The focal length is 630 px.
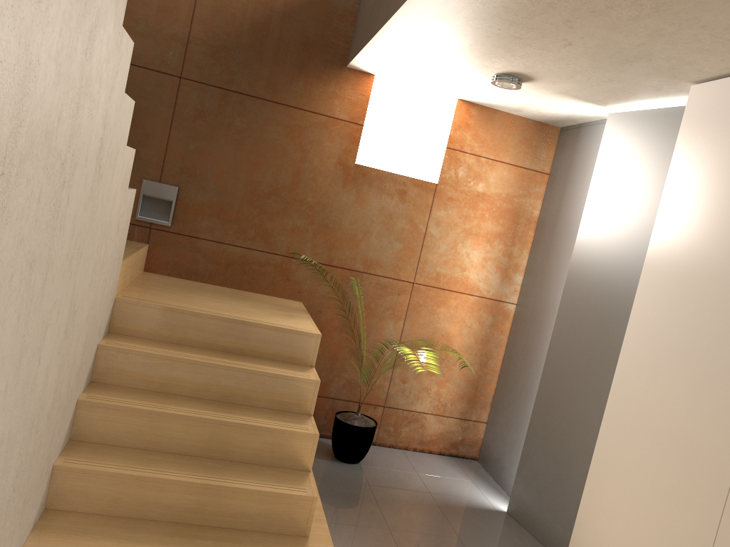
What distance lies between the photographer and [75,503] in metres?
2.47

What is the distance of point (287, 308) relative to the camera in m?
3.92

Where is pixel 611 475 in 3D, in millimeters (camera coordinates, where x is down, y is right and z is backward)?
(935, 1139, -2925)

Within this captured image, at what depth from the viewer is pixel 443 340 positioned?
4.56 metres

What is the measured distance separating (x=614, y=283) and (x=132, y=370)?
8.28ft

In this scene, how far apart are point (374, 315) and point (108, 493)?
230 centimetres

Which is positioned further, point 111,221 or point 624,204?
point 624,204

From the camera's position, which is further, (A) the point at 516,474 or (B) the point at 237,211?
(B) the point at 237,211

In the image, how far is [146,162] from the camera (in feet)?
13.1

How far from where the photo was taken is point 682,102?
329 cm

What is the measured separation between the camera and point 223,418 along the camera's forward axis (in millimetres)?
2822

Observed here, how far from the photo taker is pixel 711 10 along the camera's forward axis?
84.9 inches

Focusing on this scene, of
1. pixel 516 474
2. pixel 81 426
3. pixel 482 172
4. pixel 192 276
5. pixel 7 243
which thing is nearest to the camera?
pixel 7 243

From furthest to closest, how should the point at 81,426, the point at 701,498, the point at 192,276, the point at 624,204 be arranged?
the point at 192,276 > the point at 624,204 > the point at 81,426 > the point at 701,498

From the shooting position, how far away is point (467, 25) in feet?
9.38

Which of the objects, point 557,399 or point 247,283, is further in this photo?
point 247,283

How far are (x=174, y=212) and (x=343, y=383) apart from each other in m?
1.64

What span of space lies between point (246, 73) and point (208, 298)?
1.49 meters

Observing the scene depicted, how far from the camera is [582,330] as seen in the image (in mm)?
3606

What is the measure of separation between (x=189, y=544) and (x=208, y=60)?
288 centimetres

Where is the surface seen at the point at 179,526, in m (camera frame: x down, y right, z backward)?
(1.02, -0.74, -2.53)

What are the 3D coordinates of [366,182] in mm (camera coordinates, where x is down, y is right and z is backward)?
(-619, 12, -4308)

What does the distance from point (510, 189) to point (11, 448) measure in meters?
3.59
